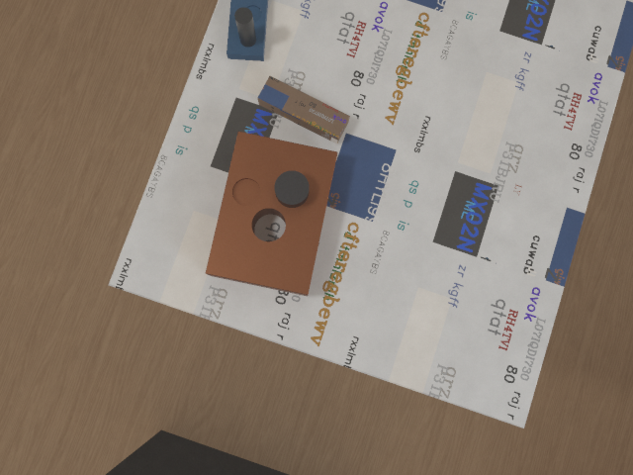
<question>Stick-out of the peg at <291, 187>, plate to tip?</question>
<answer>0.022 metres</answer>
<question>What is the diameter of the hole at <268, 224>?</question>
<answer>0.042 metres</answer>
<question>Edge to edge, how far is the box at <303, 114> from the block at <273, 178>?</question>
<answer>0.022 metres</answer>
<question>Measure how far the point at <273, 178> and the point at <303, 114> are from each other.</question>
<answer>0.097 metres</answer>
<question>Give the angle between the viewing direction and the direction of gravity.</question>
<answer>8 deg</answer>
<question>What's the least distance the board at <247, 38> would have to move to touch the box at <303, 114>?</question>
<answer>0.032 metres</answer>
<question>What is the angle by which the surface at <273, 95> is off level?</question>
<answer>0 deg</answer>
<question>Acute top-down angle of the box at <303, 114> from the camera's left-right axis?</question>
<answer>27 deg</answer>
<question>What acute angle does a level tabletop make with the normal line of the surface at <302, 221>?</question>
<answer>90 deg</answer>
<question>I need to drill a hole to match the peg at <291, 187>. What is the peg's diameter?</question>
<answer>0.042 metres</answer>
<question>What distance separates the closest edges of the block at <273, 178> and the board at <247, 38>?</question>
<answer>0.112 metres</answer>
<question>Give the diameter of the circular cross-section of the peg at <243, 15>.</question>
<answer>0.022 metres</answer>
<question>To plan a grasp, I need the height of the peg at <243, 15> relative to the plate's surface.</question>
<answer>0.064 metres</answer>
